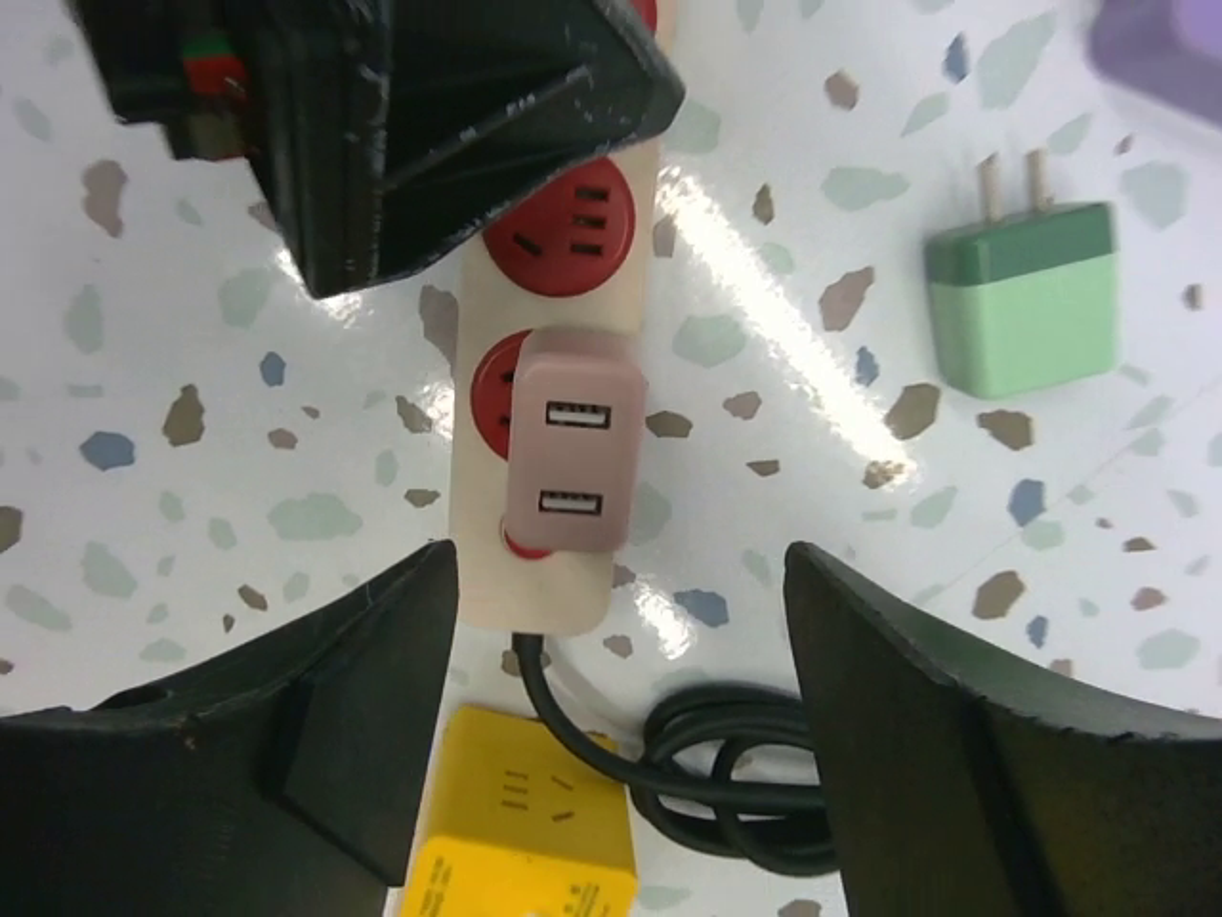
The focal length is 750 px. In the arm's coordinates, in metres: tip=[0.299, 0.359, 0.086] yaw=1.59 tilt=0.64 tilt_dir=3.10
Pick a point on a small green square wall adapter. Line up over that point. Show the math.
Small green square wall adapter: pixel (1018, 306)
Where the gripper would land: (618, 552)
Gap right in the image ~ 0.104 m
Gap up in the image ~ 0.048 m
Image right, in the arm's axes = (cos(yaw), sin(yaw)) = (cos(1.59), sin(1.59)) = (-0.019, 1.000)
Image up, in the arm's axes = (-sin(yaw), cos(yaw)) = (-1.000, -0.019)
Move = gap right * image right + gap up * image up = 0.104 * (-0.019, 1.000) + 0.048 * (-1.000, -0.019) = (-0.050, 0.103) m
Goal = tip + move = (0.299, 0.359) + (-0.050, 0.103) = (0.249, 0.462) m
Distance to move = sqrt((-0.050)**2 + 0.103**2) = 0.114 m
Lined up already (within 0.02 m)? 0.114 >= 0.02, so no
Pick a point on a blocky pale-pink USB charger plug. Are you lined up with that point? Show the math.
Blocky pale-pink USB charger plug: pixel (568, 449)
Where the gripper would land: (618, 552)
Gap right in the image ~ -0.010 m
Gap up in the image ~ 0.021 m
Image right, in the arm's axes = (cos(yaw), sin(yaw)) = (cos(1.59), sin(1.59)) = (-0.019, 1.000)
Image up, in the arm's axes = (-sin(yaw), cos(yaw)) = (-1.000, -0.019)
Move = gap right * image right + gap up * image up = -0.010 * (-0.019, 1.000) + 0.021 * (-1.000, -0.019) = (-0.021, -0.010) m
Goal = tip + move = (0.299, 0.359) + (-0.021, -0.010) = (0.278, 0.349) m
Distance to move = sqrt((-0.021)**2 + (-0.010)**2) = 0.023 m
Lined up (within 0.02 m)? 0.023 >= 0.02, so no
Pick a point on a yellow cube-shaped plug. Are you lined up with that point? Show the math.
Yellow cube-shaped plug: pixel (516, 851)
Where the gripper would land: (618, 552)
Gap right in the image ~ -0.027 m
Gap up in the image ~ -0.090 m
Image right, in the arm's axes = (cos(yaw), sin(yaw)) = (cos(1.59), sin(1.59)) = (-0.019, 1.000)
Image up, in the arm's axes = (-sin(yaw), cos(yaw)) = (-1.000, -0.019)
Move = gap right * image right + gap up * image up = -0.027 * (-0.019, 1.000) + (-0.090) * (-1.000, -0.019) = (0.091, -0.025) m
Goal = tip + move = (0.299, 0.359) + (0.091, -0.025) = (0.390, 0.334) m
Distance to move = sqrt(0.091**2 + (-0.025)**2) = 0.094 m
Lined up (within 0.02 m)? 0.094 >= 0.02, so no
